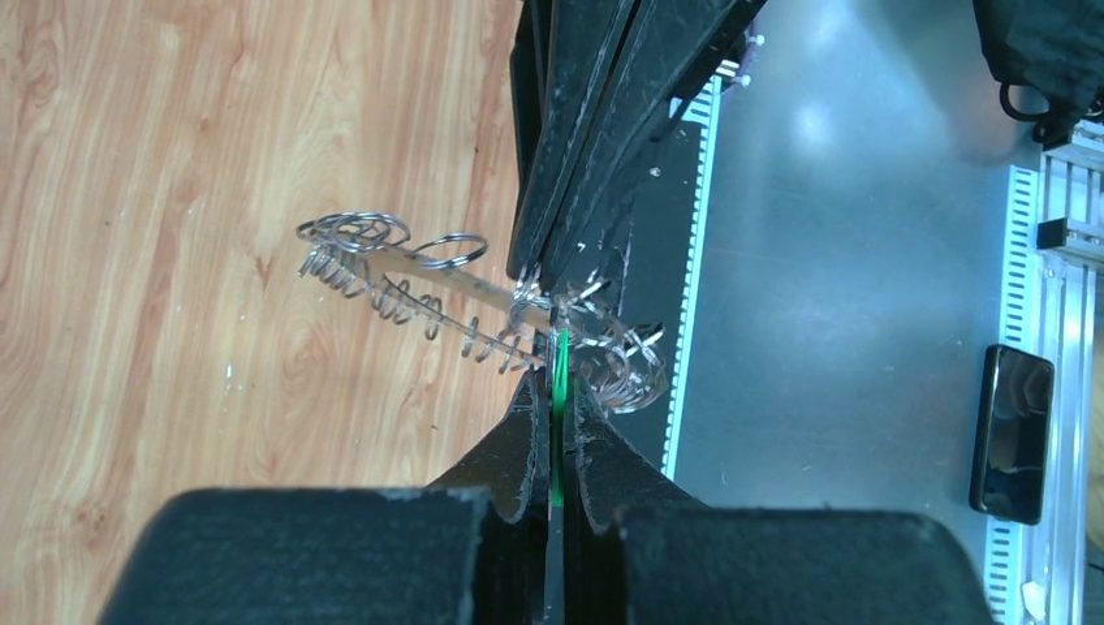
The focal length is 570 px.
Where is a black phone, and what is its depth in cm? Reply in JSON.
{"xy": [1017, 389], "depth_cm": 54.8}
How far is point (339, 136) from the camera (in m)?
0.419
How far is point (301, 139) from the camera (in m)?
0.412
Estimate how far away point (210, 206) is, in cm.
39.3
